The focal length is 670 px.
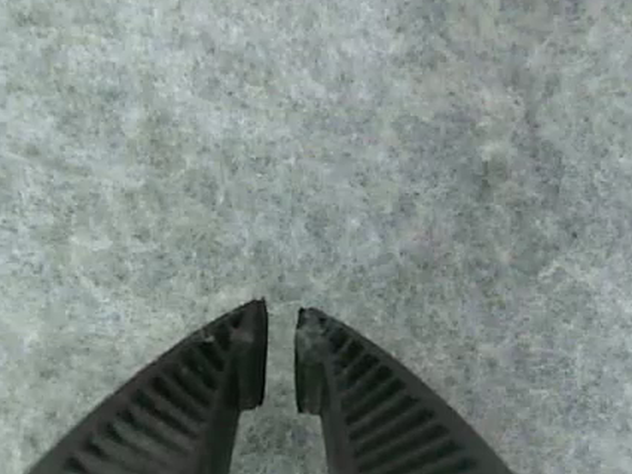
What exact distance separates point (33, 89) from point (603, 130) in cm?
12.4

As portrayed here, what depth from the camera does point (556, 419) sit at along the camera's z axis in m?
0.15

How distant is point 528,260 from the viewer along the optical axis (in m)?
0.15

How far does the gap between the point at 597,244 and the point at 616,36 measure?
0.05 metres

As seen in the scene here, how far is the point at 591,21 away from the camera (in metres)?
0.15

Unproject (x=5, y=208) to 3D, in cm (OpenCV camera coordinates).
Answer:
(-6.2, -0.6, 13.5)

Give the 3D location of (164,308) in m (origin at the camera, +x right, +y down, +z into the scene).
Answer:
(-0.031, 0.014, 0.137)

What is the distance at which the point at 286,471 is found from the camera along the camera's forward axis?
0.14 meters

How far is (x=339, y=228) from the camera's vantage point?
143mm

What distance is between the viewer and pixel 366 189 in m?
0.14

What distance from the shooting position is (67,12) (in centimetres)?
13.9

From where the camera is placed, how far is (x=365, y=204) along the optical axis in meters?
0.14

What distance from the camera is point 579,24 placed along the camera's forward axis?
0.15m

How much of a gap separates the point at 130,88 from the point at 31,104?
2.0 cm

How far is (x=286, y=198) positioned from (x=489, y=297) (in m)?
0.05

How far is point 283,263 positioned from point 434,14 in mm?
65

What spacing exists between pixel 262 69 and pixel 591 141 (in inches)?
2.98

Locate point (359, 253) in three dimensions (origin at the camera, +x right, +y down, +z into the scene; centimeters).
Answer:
(0.9, 0.3, 14.3)
